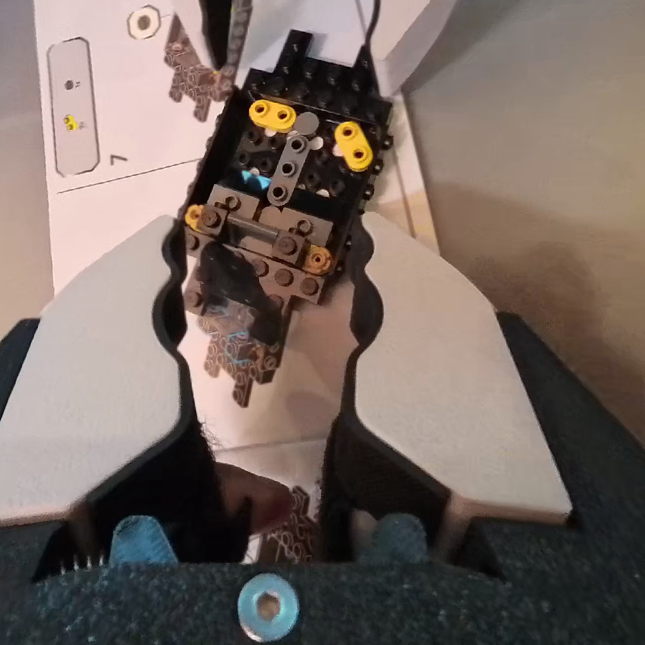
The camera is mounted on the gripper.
Straight-line distance, the lego model at [293, 166] to the open instruction sheet at [116, 120]? [mm] -> 73 mm.
Check: the point at [589, 159] nearer than 200 mm to camera? Return a boolean. -> True
Check which of the point at [556, 380] and the lego model at [293, 166] is farther from the camera. -> The lego model at [293, 166].
Depth of the open instruction sheet at [116, 120] from the viewer? [mm] -> 169 mm.
Find the depth of the point at [601, 321]. [mm] -> 152 mm.
